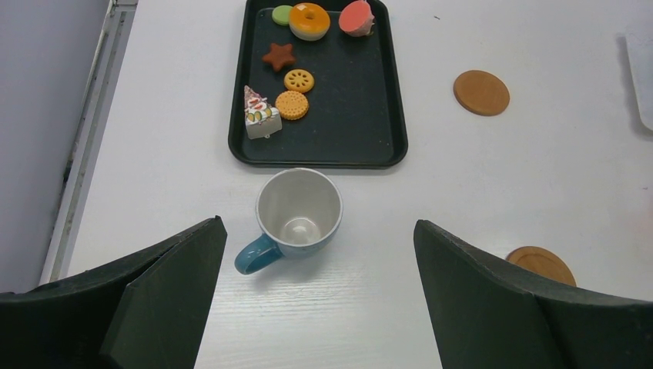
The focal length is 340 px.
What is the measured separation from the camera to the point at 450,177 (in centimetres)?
46.3

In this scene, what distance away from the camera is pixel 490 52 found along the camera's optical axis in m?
0.577

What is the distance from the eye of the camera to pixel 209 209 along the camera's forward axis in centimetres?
41.4

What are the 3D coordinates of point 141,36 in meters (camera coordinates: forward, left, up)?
(0.519, 0.297, 0.239)

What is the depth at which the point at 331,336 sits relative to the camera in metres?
0.365

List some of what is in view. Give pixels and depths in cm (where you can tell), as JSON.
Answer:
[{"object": "tray", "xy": [346, 131], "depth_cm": 48.1}, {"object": "green disc", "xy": [282, 14]}, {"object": "blue cup", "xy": [299, 211], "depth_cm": 39.5}, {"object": "cake slice", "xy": [259, 115], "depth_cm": 43.5}, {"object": "orange tart", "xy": [309, 21], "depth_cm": 53.1}]

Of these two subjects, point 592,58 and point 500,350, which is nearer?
point 500,350

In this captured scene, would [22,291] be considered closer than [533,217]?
Yes

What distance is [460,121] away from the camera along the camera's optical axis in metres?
0.507

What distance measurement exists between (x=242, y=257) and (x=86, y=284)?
0.799 ft

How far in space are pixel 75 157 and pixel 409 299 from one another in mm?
474

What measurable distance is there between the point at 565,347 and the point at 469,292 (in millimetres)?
35

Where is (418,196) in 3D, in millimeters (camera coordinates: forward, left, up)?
(447, -117, -10)

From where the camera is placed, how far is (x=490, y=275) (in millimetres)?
84

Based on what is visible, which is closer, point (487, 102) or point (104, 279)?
point (104, 279)

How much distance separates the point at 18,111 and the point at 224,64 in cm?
25.7

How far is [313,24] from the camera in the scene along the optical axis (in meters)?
0.529

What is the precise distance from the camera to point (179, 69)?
1.639 feet
